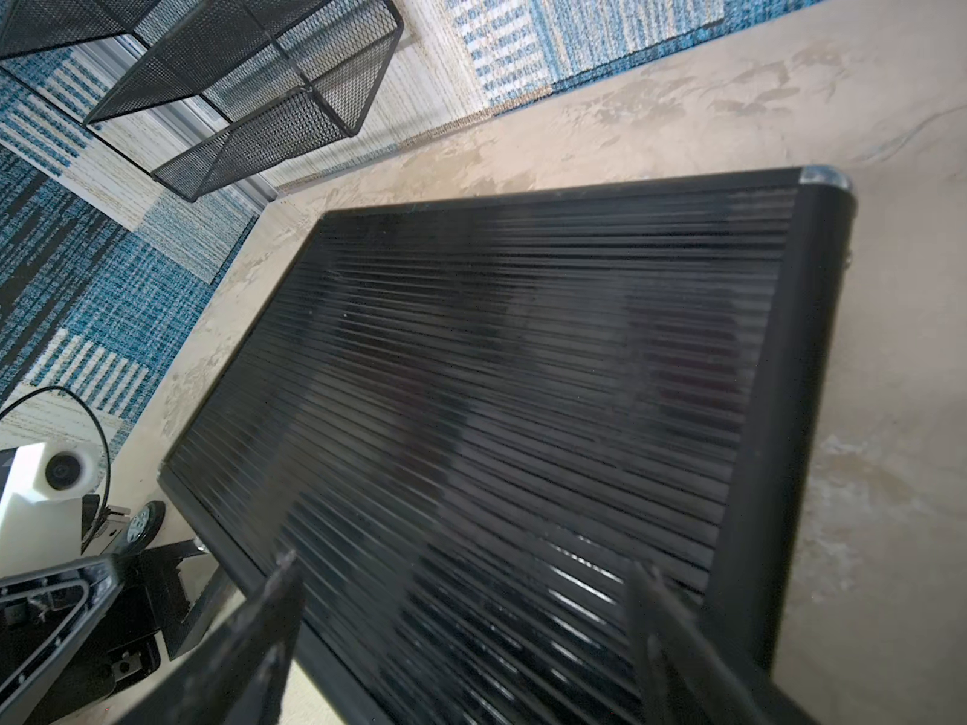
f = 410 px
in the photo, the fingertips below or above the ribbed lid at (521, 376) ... Below
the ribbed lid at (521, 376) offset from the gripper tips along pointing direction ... 82 millimetres
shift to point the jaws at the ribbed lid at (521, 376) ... Right: 21 millimetres, up: 8 millimetres
